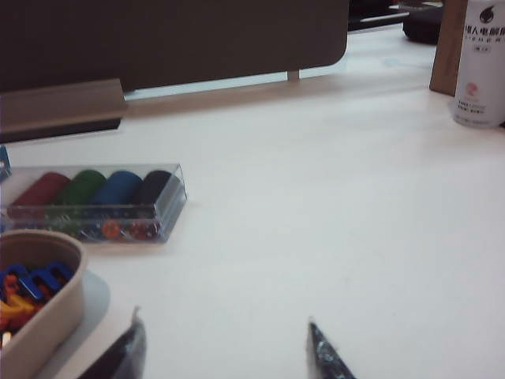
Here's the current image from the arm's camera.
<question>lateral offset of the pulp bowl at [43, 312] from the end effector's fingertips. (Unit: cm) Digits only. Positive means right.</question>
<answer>-12.2</answer>
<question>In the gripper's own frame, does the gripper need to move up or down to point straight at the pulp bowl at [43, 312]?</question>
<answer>down</answer>
